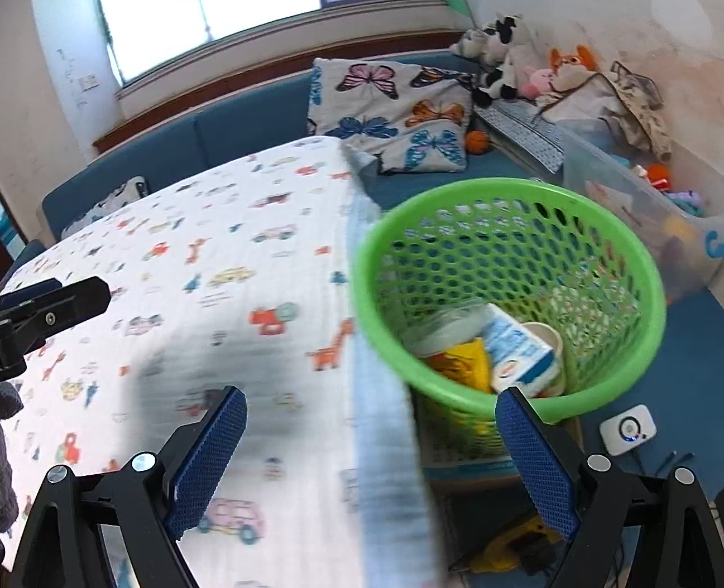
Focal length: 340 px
When the surface at (x=255, y=133) and the vehicle-print cloth at (x=234, y=250) are compared by distance to the camera, the closer is the vehicle-print cloth at (x=234, y=250).
When the blue sofa at (x=234, y=133) and the blue-and-white carton at (x=522, y=350) are compared by distance to the camera, the closer is the blue-and-white carton.
When the surface at (x=265, y=478) and the surface at (x=482, y=192) are compared by distance to the camera, the closer is the surface at (x=265, y=478).
When the yellow wrapper at (x=460, y=364) and the surface at (x=484, y=81) are compared by distance to the camera, the closer is the yellow wrapper at (x=460, y=364).
When the surface at (x=278, y=72) and the surface at (x=342, y=33) are compared by distance to the camera, the closer is the surface at (x=278, y=72).
